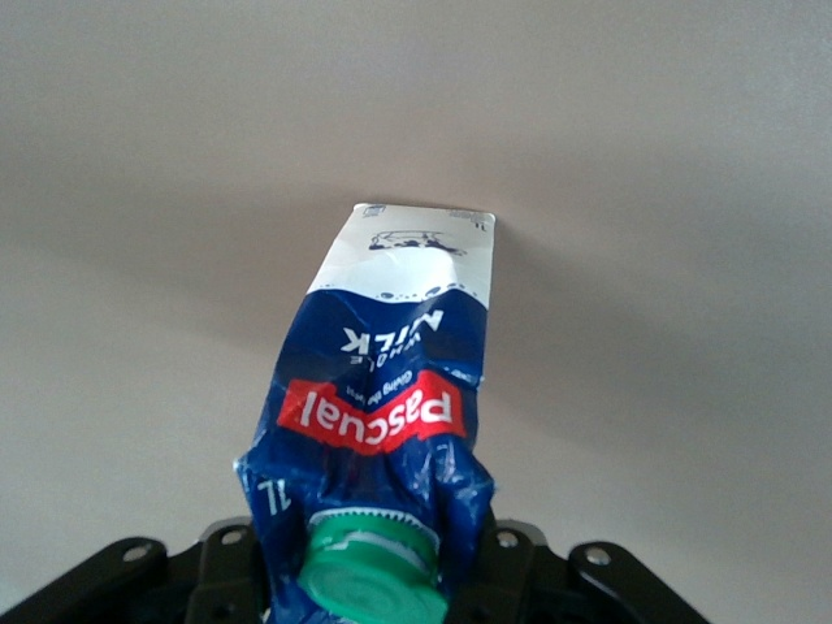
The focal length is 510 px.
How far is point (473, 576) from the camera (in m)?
0.101
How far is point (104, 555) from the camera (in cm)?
10.8
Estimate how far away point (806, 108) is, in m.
0.220
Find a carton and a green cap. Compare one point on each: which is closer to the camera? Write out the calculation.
Carton: pixel (384, 391), depth ≈ 13.0 cm
Green cap: pixel (371, 572), depth ≈ 10.0 cm
Compare the depths: 10.0 < 13.0
Closer to the camera: green cap
